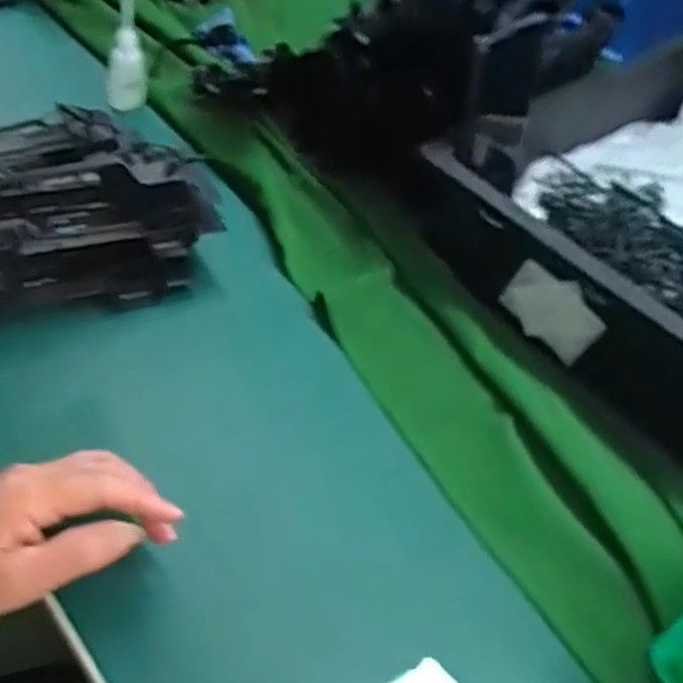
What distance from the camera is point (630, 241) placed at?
58.0 centimetres

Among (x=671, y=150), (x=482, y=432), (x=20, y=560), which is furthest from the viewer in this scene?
(x=671, y=150)

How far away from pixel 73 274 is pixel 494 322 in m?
0.313

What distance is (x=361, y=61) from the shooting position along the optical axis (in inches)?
23.49

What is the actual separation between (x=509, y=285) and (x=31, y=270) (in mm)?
331

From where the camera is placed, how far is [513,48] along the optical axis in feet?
1.692

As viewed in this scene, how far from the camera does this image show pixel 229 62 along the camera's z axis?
28.62 inches

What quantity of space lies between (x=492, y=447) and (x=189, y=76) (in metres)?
0.408

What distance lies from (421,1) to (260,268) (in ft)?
0.702

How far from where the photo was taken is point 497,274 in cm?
54.3

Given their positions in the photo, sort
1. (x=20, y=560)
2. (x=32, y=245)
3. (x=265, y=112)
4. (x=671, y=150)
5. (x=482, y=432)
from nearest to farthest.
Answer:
(x=20, y=560), (x=32, y=245), (x=482, y=432), (x=265, y=112), (x=671, y=150)

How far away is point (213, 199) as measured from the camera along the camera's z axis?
0.574 metres

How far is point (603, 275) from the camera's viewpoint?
0.493 metres

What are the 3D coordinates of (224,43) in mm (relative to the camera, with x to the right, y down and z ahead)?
(-117, -283, 704)

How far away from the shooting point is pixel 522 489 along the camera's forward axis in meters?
0.473

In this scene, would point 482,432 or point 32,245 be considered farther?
point 482,432

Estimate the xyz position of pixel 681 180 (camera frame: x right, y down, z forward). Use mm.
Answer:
(312, -147, 756)

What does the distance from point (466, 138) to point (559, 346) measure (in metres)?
0.163

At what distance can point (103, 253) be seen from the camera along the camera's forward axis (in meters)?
0.466

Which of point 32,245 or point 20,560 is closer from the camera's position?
point 20,560

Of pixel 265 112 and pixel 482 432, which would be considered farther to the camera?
pixel 265 112

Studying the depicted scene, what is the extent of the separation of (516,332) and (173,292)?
255 millimetres

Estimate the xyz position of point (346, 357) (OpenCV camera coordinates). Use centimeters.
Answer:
(0.1, 1.3, 51.9)
